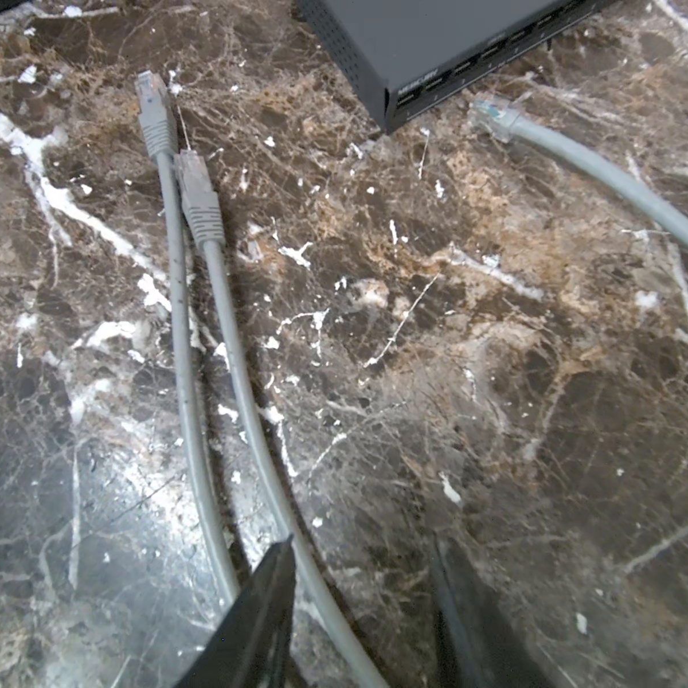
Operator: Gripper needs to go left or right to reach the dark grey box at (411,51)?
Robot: Right, no doubt.
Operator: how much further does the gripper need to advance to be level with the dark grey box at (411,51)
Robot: About 12.1 centimeters, forward only.
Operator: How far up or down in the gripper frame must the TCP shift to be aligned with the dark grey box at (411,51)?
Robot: The gripper should go 11.4 centimeters up.
